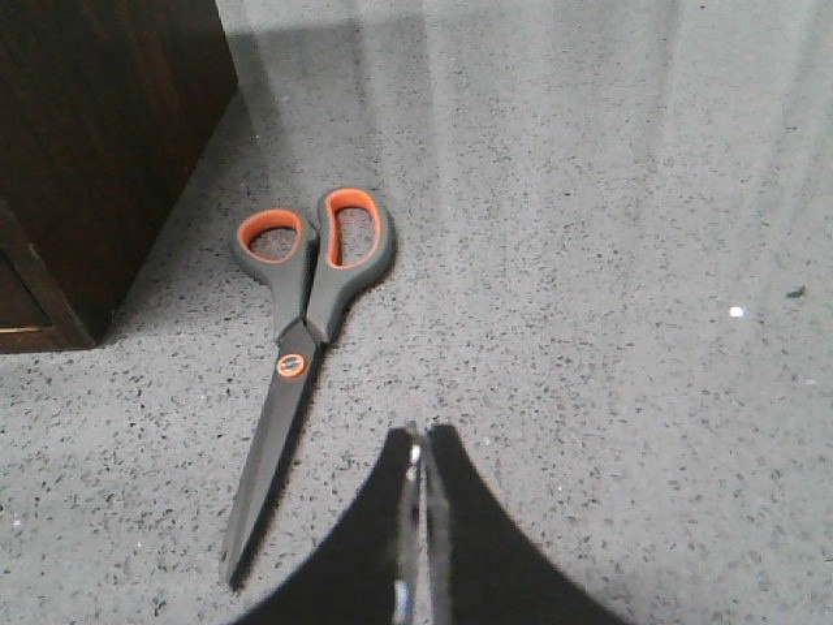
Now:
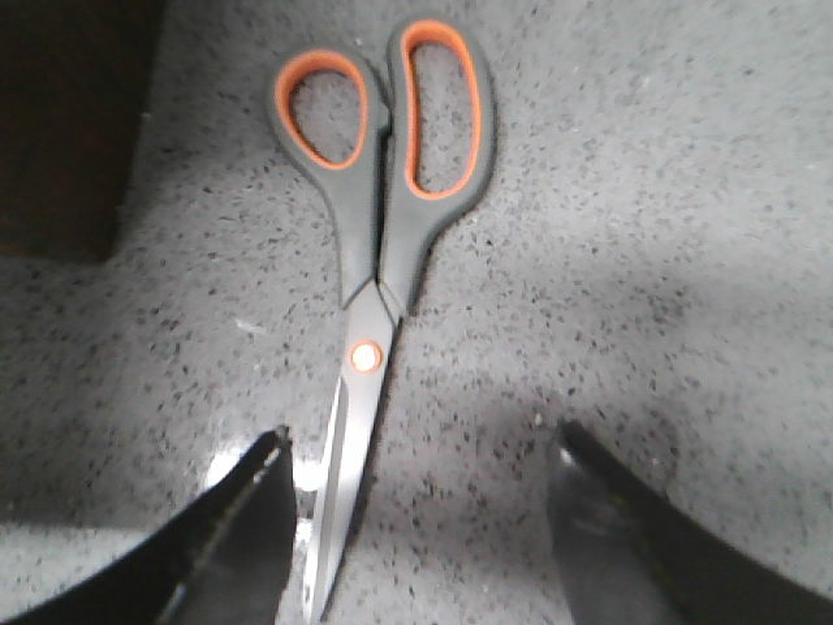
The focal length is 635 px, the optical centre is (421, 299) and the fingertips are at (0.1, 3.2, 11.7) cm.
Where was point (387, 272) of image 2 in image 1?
[311, 313]
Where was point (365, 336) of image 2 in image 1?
[291, 353]
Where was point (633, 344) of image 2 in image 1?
[512, 343]
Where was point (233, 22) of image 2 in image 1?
[215, 215]
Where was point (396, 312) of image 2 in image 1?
[319, 338]
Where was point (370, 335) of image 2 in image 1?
[295, 352]
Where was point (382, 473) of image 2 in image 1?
[304, 457]
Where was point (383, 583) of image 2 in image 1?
[301, 546]
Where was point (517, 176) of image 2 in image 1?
[413, 262]
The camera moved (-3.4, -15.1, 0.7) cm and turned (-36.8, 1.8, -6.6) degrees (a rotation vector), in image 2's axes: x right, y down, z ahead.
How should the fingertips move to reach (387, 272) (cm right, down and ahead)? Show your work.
Match in image 1: (311, 313)
Lens distortion: small
Without the rotation = (311, 313) rotated by (36.8, -1.8, 6.6) degrees = (288, -175)
Shift in y = -175 - 272 = -447 px
Pixels from centre = -175 - 299 = -474 px
Depth = (focal length * move down - pixels from centre * move ahead) / shift = (635 * (-15.1) - (-474) * 0.7) / (-447) = (-9588.5 - (-331.8)) / (-447) = -9256.7 / (-447) = 20.7 cm
Right of the camera = (x - centre x) * depth / focal length = (387 - 421) * 20.7 / 635 = -1.1 cm
Down from the camera = (y - centre y) * depth / focal length = (272 - 299) * 20.7 / 635 = -0.9 cm
Offset = (right, down, depth) - fingertips = (-1.1, -0.9, 20.7) - (0.1, 3.2, 11.7) = (-1.2, -4.1, 9.0) cm
Between the fingers? no
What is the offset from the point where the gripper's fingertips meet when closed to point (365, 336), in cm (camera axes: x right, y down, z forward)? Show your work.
Match in image 1: (291, 353)
Lens distortion: small
Without the rotation = (291, 353) rotated by (36.8, -1.8, 6.6) degrees = (264, -119)
Shift in y = -119 - 336 = -455 px
Pixels from centre = -119 - 299 = -418 px
Depth = (focal length * move down - pixels from centre * move ahead) / shift = (635 * (-15.1) - (-418) * 0.7) / (-455) = (-9588.5 - (-292.6)) / (-455) = -9295.9 / (-455) = 20.4 cm
Right of the camera = (x - centre x) * depth / focal length = (365 - 421) * 20.4 / 635 = -1.8 cm
Down from the camera = (y - centre y) * depth / focal length = (336 - 299) * 20.4 / 635 = 1.2 cm
Offset = (right, down, depth) - fingertips = (-1.8, 1.2, 20.4) - (0.1, 3.2, 11.7) = (-1.9, -2.0, 8.7) cm
Between the fingers? no
